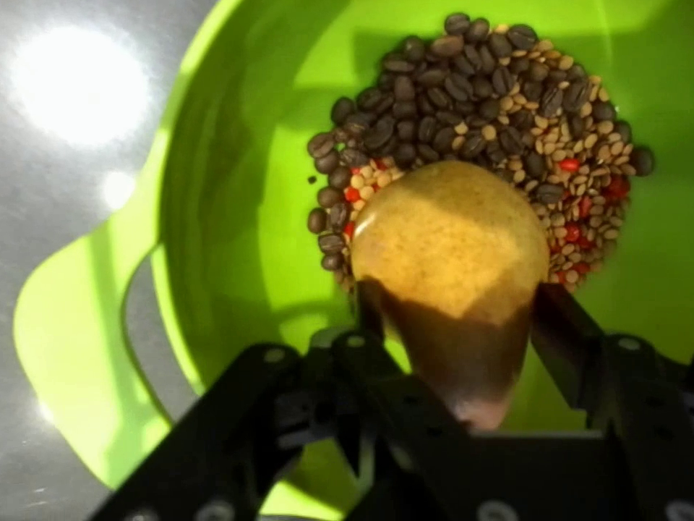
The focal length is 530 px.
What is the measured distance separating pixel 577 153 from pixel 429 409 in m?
0.15

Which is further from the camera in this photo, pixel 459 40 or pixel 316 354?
pixel 459 40

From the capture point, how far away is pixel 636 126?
0.636ft

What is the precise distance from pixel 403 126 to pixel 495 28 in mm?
46

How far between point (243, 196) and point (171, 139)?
0.206 ft

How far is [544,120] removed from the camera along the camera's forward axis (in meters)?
0.20

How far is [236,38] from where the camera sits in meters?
0.13

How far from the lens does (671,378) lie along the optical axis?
11.7 centimetres

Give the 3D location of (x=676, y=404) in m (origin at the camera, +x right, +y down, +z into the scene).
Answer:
(0.060, 0.026, 0.094)

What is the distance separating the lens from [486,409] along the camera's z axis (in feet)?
0.51

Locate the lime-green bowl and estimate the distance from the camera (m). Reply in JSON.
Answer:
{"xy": [228, 210], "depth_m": 0.176}

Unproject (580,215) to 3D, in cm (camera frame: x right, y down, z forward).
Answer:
(9.4, -1.8, 21.0)

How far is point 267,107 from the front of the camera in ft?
0.59

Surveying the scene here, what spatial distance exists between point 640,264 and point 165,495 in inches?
7.51

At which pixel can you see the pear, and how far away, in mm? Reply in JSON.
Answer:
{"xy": [452, 225], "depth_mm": 159}

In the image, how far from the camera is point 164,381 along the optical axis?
9.20 inches

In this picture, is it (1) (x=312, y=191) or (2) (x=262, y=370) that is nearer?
(2) (x=262, y=370)

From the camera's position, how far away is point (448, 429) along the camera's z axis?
3.46 inches

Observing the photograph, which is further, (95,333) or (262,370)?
(95,333)
